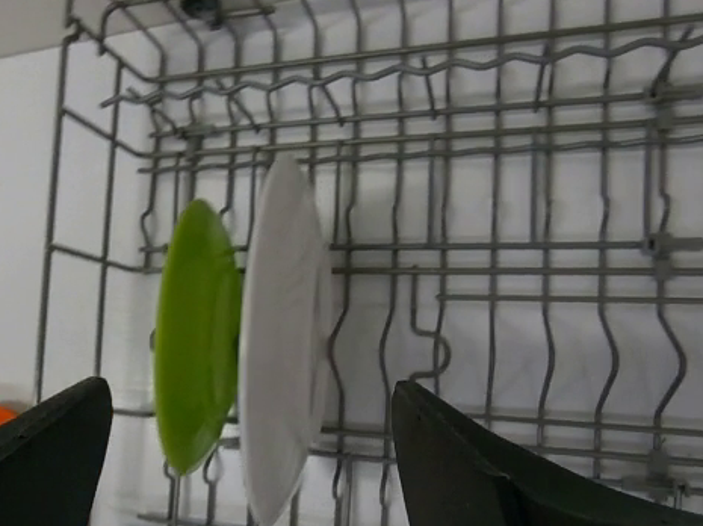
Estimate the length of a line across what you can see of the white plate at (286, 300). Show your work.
Physical size ≈ 15.7 cm
Edge pixels: (270, 525), (299, 165)
Size in the image = sqrt((299 - 270)^2 + (525 - 165)^2) = 361 px
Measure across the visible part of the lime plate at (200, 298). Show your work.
Physical size ≈ 13.6 cm
Edge pixels: (189, 471), (204, 201)
Size in the image = sqrt((204 - 189)^2 + (471 - 201)^2) = 270 px
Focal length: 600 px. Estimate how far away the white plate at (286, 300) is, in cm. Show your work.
Depth = focal length * physical size / size in the image = 600 * 15.7 / 361 = 26.1 cm
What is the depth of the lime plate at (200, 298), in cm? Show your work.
Depth = focal length * physical size / size in the image = 600 * 13.6 / 270 = 30.2 cm
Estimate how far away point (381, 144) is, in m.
0.379
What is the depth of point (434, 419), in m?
0.114
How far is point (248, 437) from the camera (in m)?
0.220
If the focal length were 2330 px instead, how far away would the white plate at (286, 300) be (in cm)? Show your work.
Depth = focal length * physical size / size in the image = 2330 * 15.7 / 361 = 101.3 cm
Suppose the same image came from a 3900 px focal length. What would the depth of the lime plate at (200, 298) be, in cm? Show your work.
Depth = focal length * physical size / size in the image = 3900 * 13.6 / 270 = 196.4 cm
